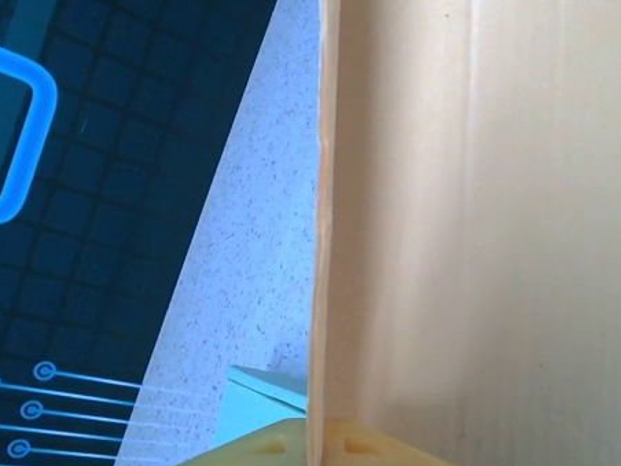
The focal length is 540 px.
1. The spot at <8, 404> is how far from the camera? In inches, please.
17.6 inches
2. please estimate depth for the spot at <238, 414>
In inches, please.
9.5 inches
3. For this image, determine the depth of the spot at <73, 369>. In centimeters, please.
46.6 centimeters
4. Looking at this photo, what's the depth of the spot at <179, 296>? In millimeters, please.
478 millimeters
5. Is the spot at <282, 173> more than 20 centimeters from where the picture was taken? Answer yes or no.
yes
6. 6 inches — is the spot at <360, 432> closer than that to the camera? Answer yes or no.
yes
